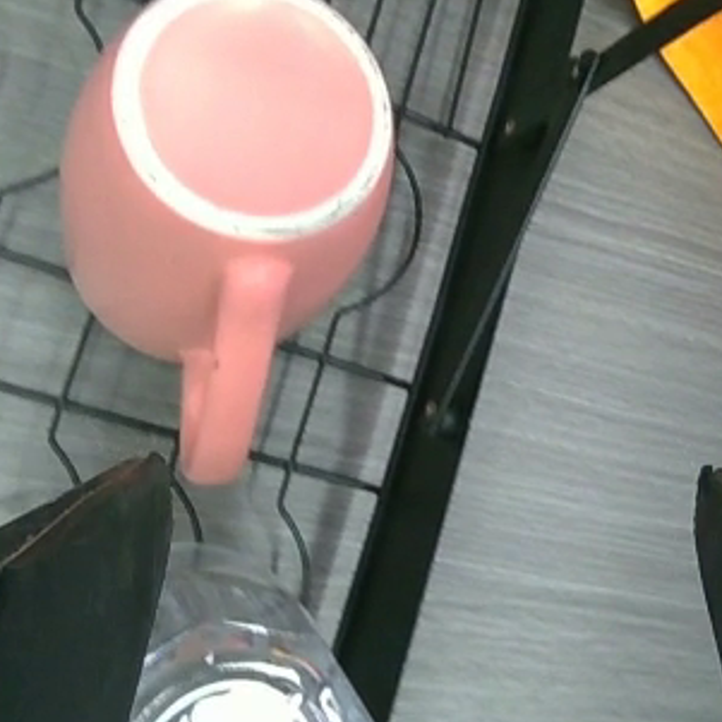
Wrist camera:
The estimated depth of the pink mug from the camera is 0.19 metres.
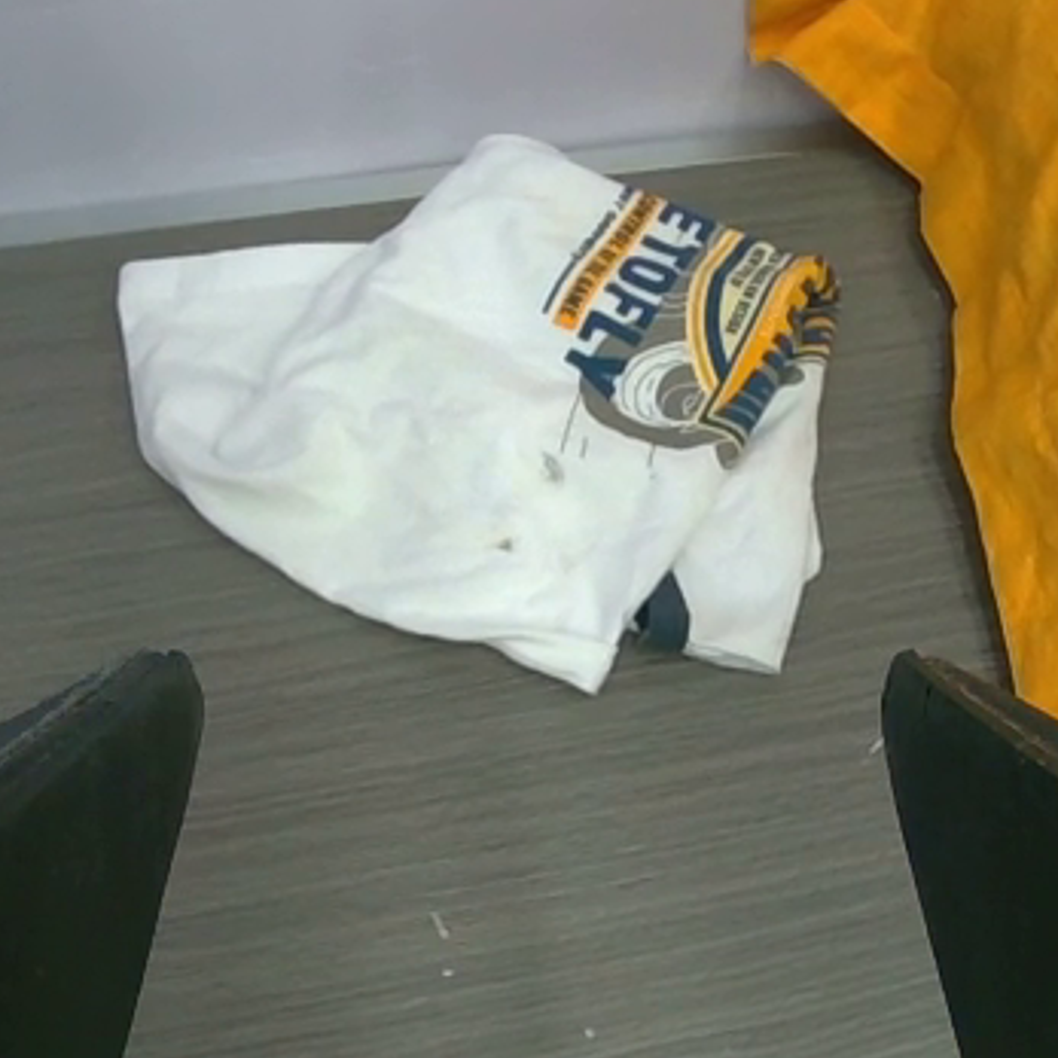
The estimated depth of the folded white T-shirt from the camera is 0.52 metres.
